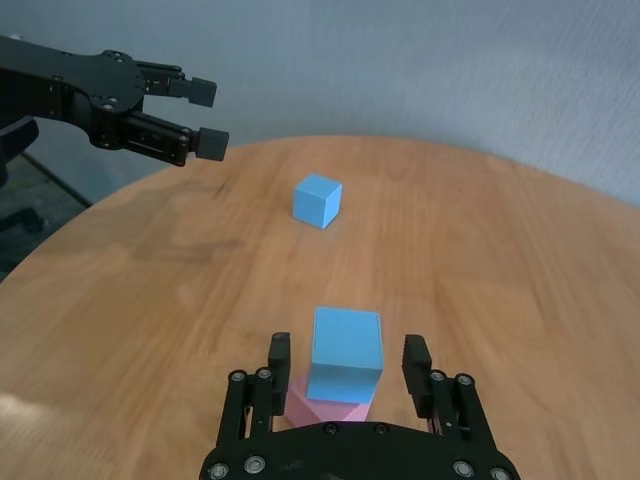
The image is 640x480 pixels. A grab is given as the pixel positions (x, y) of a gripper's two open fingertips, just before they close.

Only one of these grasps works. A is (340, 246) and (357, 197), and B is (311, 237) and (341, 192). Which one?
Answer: B

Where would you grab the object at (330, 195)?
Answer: [[290, 199], [344, 219]]

